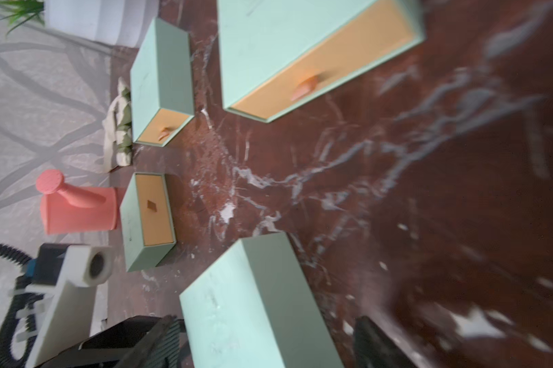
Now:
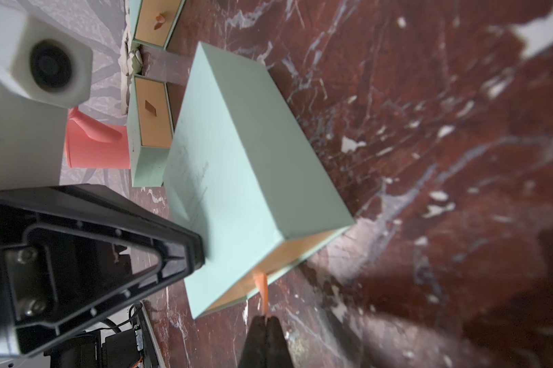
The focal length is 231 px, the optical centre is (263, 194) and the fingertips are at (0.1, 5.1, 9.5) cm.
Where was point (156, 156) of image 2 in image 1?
[157, 251]
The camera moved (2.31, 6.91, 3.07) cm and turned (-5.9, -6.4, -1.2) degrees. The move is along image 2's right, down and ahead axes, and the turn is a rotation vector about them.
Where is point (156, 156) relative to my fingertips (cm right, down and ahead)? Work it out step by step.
Same point in image 1: (157, 251)
Lens distortion: small, but non-square pixels can throw off triangulation
Depth by eye: about 25.5 cm
Right of the camera: about -11.8 cm
Down from the camera: about -3.9 cm
From the fingertips = (right, down, depth) - fingertips = (-11.8, -3.9, 25.5) - (0.1, 5.1, 9.5) = (-11.9, -9.0, 16.0) cm
Would the fingertips close on that exact spot? no
